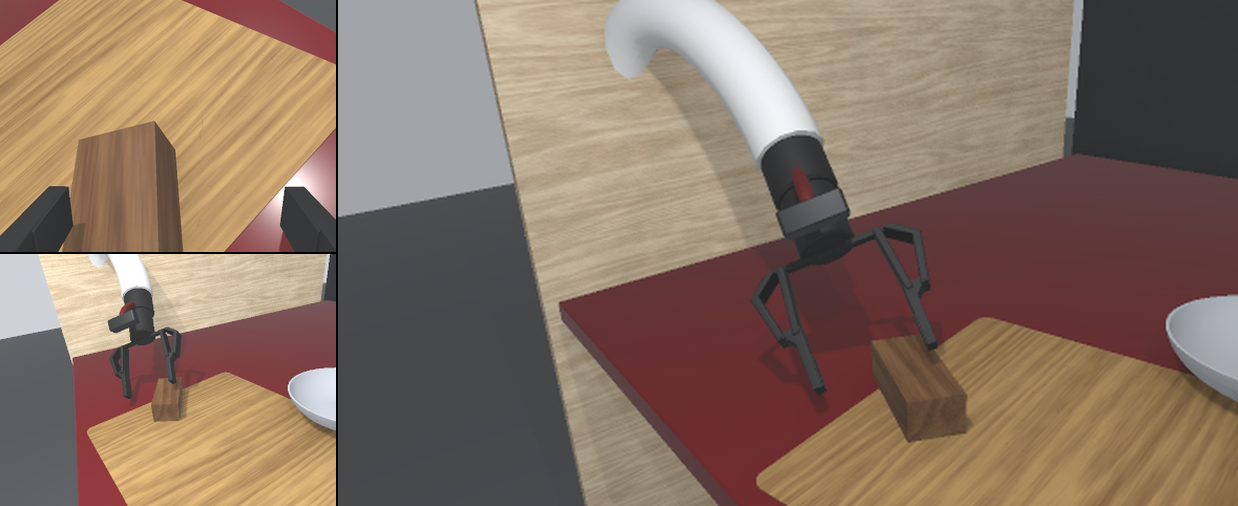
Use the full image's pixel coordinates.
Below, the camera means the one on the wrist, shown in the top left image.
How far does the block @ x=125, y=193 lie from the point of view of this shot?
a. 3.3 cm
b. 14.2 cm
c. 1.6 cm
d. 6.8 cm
b.
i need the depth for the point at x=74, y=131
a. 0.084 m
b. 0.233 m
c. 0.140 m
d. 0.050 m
b.
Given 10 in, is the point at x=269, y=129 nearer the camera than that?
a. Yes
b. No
a.
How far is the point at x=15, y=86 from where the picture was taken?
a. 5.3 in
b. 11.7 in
b.
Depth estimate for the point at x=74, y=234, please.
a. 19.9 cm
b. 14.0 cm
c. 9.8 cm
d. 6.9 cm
b.
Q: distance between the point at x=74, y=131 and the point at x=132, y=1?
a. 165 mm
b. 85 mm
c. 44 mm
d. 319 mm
a.
